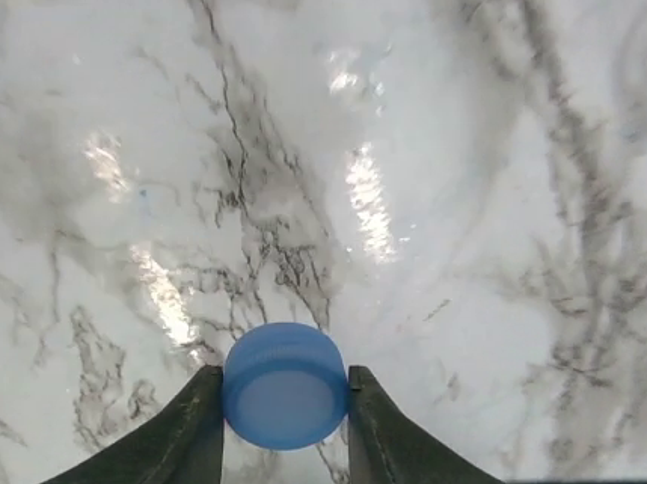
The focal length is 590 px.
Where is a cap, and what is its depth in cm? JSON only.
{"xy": [282, 389], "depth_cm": 13.7}
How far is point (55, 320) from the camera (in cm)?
23.7
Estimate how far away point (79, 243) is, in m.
0.23
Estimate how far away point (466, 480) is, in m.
0.08
